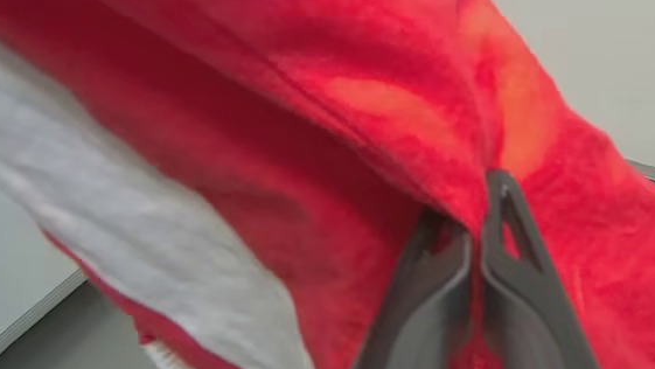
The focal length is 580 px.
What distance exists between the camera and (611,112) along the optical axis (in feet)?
1.873

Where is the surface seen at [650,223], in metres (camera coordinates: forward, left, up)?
(0.132, -0.080, -0.011)

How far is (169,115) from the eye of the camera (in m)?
0.111

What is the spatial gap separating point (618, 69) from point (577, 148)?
19.15 inches

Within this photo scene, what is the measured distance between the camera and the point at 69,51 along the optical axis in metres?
0.108

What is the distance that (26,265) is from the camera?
618 millimetres

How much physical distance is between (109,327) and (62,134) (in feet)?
2.084

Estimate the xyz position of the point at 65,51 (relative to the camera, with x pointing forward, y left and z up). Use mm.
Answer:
(108, 44, 23)

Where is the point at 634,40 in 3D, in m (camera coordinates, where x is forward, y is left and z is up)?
(0.505, -0.298, 0.140)

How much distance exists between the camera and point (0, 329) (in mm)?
620

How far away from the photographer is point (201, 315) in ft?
0.459

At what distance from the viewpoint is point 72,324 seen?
0.720 m

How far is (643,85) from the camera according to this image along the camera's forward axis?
529mm

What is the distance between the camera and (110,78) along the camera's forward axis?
0.361 feet
